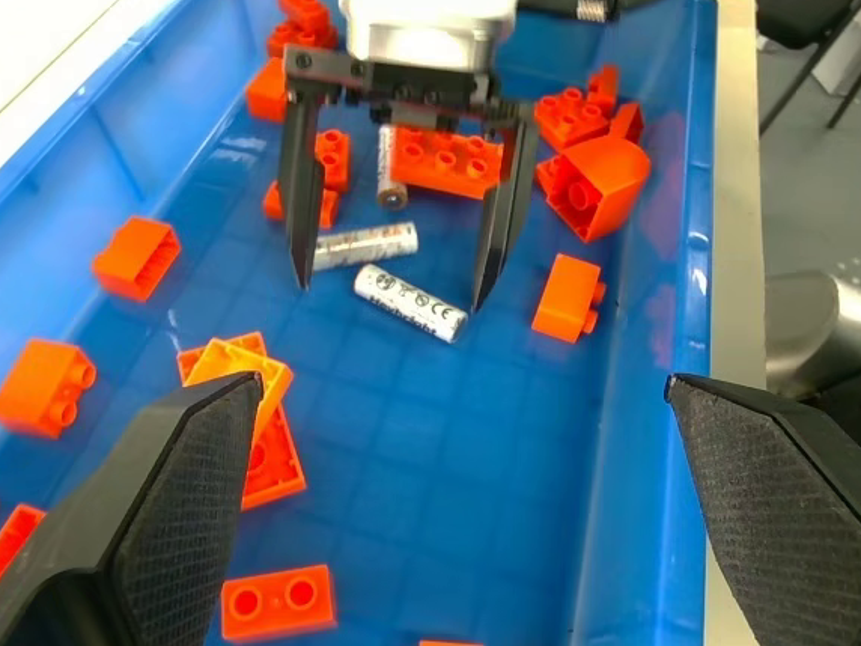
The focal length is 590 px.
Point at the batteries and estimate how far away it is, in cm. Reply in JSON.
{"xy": [407, 304], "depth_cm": 23.3}
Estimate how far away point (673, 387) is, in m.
0.094
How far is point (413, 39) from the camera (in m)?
0.184
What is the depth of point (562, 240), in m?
0.260
